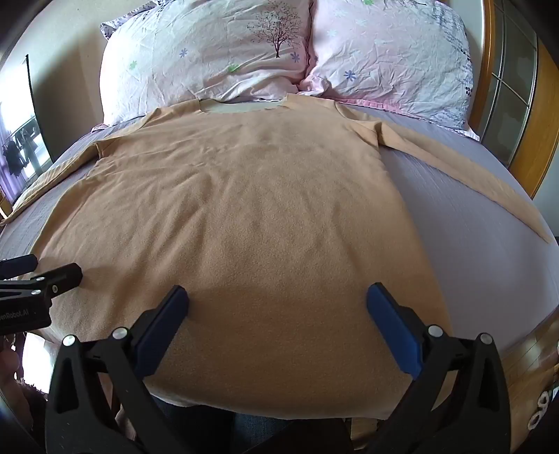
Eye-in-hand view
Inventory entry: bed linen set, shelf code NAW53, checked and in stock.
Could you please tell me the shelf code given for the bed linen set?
The shelf code for the bed linen set is NAW53.

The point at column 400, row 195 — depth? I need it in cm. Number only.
17.6

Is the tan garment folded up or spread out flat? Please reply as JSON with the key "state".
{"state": "spread out flat"}

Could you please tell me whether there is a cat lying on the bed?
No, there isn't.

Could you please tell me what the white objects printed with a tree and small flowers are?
They are pillows.

